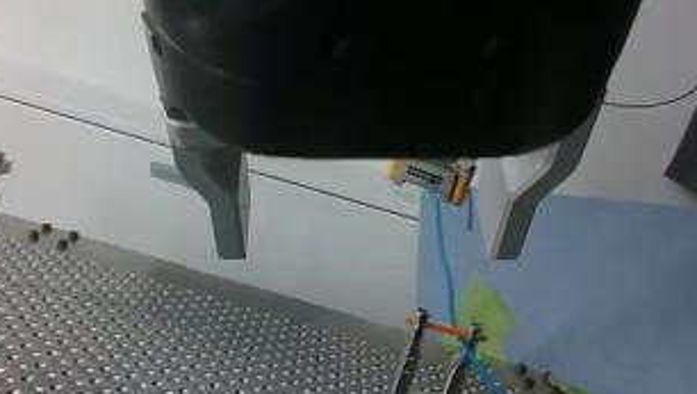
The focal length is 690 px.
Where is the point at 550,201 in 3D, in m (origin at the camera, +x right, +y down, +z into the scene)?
(0.349, 0.008, 1.223)

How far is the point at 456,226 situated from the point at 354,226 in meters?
0.18

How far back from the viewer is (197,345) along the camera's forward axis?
1.929ft

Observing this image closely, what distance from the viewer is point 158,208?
1.20m

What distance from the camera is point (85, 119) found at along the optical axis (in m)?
1.18

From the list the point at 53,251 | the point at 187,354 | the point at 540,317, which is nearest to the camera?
the point at 187,354

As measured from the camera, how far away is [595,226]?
117.4 centimetres

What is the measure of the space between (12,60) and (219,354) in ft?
3.54

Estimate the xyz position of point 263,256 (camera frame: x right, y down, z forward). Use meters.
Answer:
(-0.150, 0.104, 1.209)

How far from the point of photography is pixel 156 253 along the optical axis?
1.21m

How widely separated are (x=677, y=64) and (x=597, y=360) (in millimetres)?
666

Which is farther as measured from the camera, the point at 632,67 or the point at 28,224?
the point at 632,67

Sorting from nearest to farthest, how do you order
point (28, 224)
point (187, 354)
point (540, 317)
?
1. point (187, 354)
2. point (28, 224)
3. point (540, 317)

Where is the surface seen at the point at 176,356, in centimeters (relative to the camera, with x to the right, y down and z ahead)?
(-14.1, 13.1, 55.7)

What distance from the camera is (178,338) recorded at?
0.59 meters

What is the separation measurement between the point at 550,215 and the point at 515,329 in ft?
0.93

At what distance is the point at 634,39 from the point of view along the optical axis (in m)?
1.32

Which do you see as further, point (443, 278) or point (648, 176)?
point (648, 176)

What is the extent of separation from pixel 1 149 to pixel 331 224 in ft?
1.94

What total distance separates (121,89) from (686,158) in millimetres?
1111

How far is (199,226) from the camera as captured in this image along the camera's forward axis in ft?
3.95

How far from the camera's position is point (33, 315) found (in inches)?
21.63
